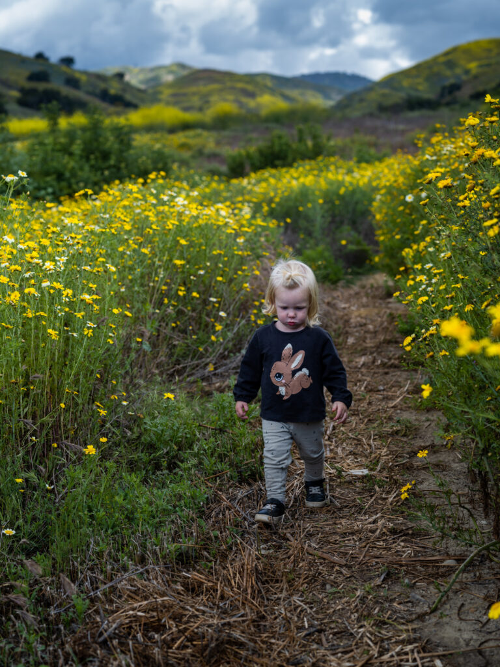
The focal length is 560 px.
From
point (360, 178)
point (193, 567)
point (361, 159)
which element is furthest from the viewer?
point (361, 159)

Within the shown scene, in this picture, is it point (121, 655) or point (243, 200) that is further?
point (243, 200)

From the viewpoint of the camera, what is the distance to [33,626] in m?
1.93

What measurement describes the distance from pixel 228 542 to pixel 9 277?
5.63 ft

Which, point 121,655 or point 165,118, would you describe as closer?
point 121,655

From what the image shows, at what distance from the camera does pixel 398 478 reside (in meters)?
3.04

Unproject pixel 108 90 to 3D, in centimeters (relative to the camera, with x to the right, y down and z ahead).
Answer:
(-1354, -2318, 5384)

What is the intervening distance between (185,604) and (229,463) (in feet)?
3.51

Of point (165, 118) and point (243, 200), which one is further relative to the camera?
point (165, 118)

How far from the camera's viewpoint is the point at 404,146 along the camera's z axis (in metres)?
18.4

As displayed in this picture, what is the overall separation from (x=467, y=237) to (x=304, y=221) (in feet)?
20.5

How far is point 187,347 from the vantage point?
441cm

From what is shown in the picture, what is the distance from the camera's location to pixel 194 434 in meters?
3.18

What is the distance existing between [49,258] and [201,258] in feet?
5.59

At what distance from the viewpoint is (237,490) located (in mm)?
2885

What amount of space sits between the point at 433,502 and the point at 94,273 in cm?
225

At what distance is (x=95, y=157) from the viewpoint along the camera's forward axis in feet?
40.8

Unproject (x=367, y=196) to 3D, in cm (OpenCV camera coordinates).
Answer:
(191, -223, 915)

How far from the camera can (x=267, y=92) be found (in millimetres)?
66250

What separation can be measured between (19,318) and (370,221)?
761cm

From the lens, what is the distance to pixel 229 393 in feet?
12.0

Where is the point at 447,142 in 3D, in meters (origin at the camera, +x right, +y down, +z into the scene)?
(2.07, -1.99, 5.89)

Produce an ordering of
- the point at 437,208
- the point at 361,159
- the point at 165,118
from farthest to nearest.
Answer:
the point at 165,118, the point at 361,159, the point at 437,208
